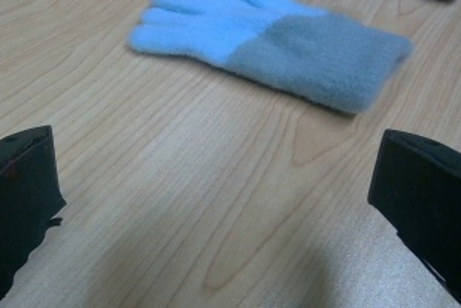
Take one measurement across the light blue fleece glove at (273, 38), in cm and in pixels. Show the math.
True span ≈ 13.2 cm
Endpoints: (152, 2), (389, 72)
Span in the image = √((389 - 152)² + (72 - 2)²) = 247 px
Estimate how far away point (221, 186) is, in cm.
12.5
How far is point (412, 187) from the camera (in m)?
0.071
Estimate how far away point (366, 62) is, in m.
0.141
